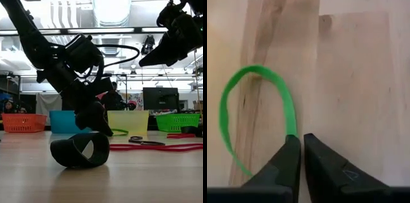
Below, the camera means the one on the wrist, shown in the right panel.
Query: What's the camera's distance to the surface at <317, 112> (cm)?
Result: About 11.0 centimetres.
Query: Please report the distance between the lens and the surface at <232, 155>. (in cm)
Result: About 10.6 centimetres.
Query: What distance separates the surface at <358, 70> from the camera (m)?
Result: About 0.116 metres.
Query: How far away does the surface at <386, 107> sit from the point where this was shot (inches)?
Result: About 4.2 inches.
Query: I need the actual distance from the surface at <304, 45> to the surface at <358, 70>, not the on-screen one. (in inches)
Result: About 1.4 inches.
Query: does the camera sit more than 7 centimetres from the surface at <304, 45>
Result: Yes.
